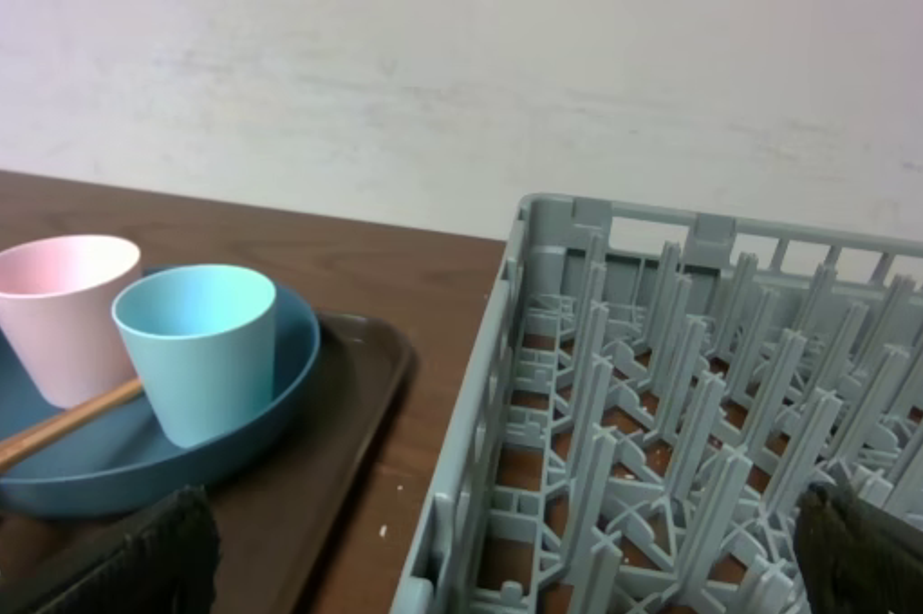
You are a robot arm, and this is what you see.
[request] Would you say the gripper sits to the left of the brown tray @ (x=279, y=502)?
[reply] no
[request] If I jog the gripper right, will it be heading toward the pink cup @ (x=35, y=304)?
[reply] no
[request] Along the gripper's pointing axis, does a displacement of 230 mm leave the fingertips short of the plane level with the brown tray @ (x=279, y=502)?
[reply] no
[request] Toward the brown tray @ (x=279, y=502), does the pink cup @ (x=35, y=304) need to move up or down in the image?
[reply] down
